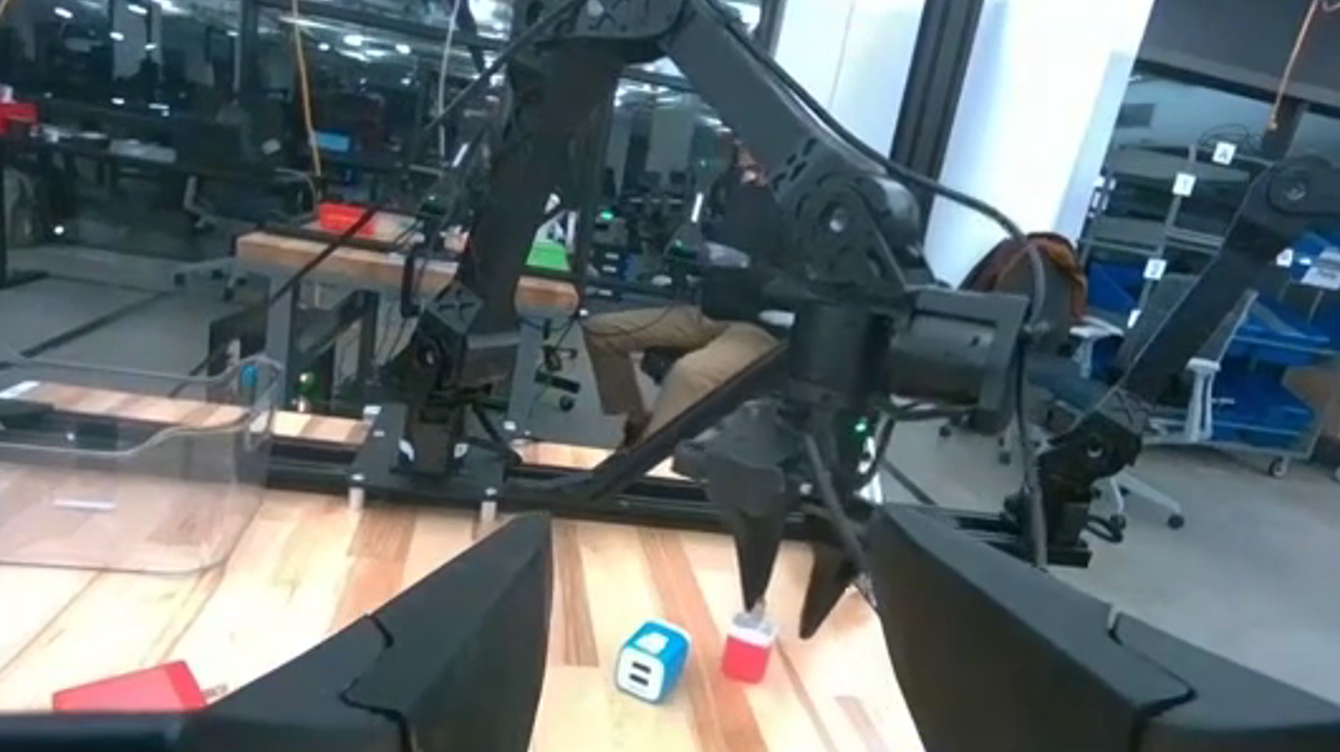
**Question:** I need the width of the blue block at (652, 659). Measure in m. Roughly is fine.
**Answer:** 0.04 m wide.

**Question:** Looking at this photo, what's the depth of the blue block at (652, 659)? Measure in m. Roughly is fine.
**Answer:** About 0.48 m from the camera.

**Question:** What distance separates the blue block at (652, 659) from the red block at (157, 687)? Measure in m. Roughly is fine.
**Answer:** About 0.26 m apart.

